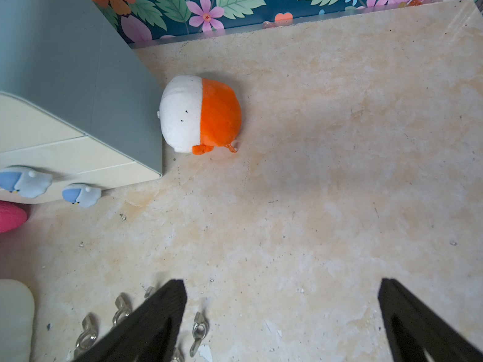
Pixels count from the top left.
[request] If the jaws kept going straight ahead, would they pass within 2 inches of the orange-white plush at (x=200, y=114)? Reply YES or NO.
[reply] NO.
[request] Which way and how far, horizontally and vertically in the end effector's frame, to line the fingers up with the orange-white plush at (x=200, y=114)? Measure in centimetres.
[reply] Left: 8.3 centimetres, then up: 4.1 centimetres.
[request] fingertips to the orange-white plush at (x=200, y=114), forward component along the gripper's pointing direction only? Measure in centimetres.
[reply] 17.1 centimetres.
